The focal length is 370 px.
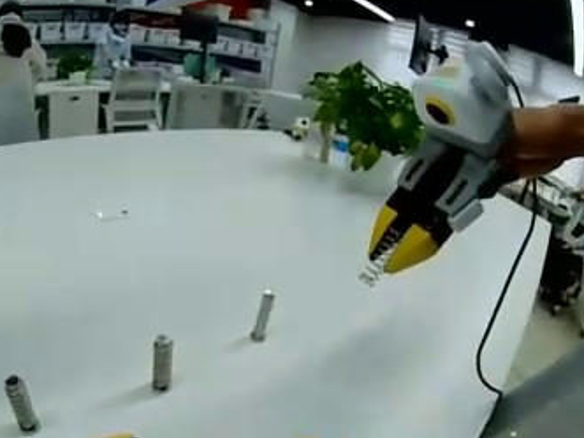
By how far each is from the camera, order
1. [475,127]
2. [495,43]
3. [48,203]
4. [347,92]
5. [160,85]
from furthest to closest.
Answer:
[495,43]
[160,85]
[347,92]
[48,203]
[475,127]

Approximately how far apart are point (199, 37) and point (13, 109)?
347.8cm

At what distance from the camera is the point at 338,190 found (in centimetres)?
94.9

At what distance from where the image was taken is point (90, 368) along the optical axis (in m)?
0.272

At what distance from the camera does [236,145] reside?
118.7cm

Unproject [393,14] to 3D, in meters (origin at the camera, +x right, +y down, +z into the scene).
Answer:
(1.951, -3.665, 5.806)

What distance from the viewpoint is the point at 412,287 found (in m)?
0.561

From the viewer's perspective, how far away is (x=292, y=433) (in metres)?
0.270

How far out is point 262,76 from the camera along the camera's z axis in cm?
674.5

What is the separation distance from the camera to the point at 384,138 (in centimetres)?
90.2

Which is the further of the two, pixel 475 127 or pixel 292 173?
pixel 292 173

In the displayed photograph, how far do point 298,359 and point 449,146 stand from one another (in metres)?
0.249

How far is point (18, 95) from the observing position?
3.295 ft

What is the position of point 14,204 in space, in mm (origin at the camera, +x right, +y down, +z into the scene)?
(-472, -41, 514)

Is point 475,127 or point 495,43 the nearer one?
point 475,127

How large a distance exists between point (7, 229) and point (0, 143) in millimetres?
800

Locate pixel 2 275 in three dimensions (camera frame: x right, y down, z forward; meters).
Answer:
(-0.344, 0.058, 0.344)

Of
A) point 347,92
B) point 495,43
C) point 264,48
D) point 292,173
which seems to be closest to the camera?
point 347,92

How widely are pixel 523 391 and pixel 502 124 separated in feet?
0.988

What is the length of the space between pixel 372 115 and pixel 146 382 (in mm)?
791

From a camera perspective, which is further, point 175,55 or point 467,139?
point 175,55

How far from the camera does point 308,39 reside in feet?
22.855

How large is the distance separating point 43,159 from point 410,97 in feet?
3.012
